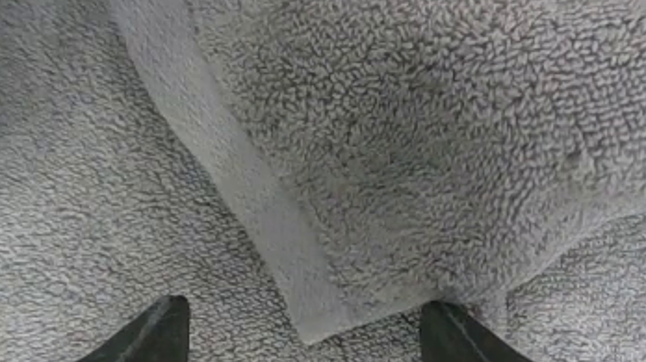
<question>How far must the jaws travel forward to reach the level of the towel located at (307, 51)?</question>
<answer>0.032 meters</answer>
